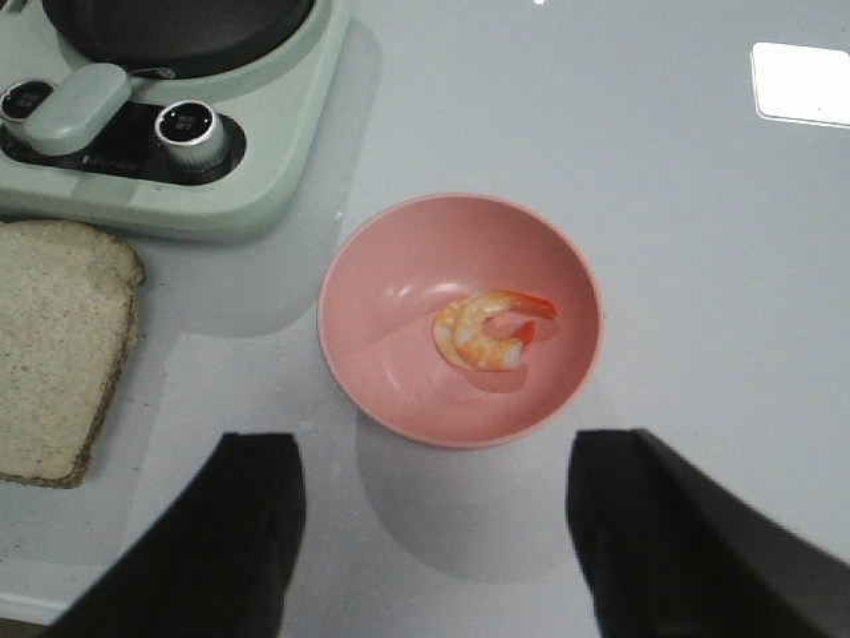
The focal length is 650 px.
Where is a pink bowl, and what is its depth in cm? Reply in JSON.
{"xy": [434, 249], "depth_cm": 35.3}
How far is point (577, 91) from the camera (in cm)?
45.3
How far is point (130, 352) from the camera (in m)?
0.363
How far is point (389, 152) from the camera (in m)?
0.428
